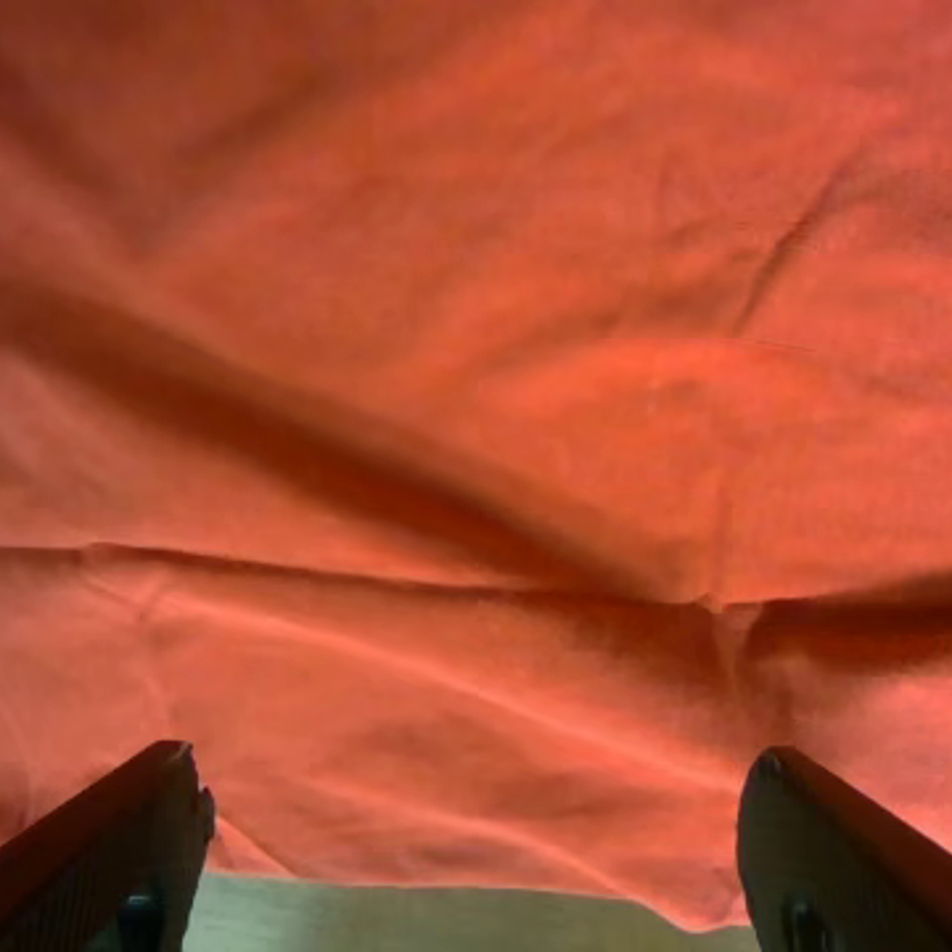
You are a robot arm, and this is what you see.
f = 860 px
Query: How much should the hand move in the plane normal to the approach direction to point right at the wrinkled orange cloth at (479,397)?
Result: right 0.1 centimeters / up 0.3 centimeters
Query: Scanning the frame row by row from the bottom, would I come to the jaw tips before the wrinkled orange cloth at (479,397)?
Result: yes
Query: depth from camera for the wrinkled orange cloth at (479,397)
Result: approx. 20.4 centimeters
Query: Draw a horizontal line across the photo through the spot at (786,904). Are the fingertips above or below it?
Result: above
